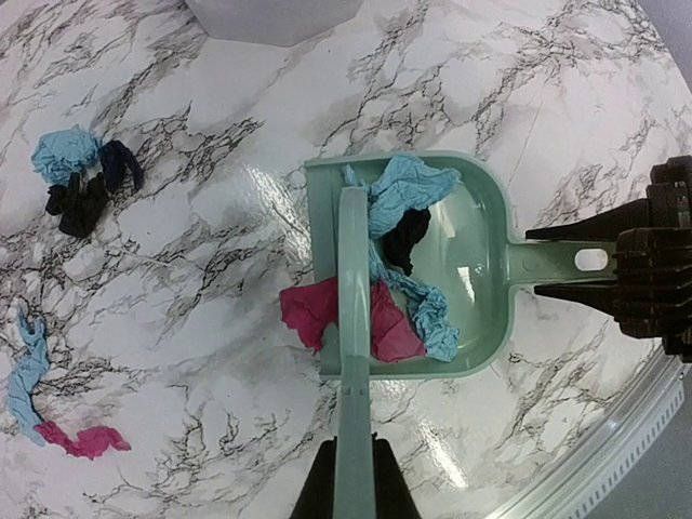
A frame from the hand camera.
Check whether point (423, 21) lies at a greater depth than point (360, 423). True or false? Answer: True
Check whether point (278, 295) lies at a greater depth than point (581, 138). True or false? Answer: False
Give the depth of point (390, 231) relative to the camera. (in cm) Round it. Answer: 21
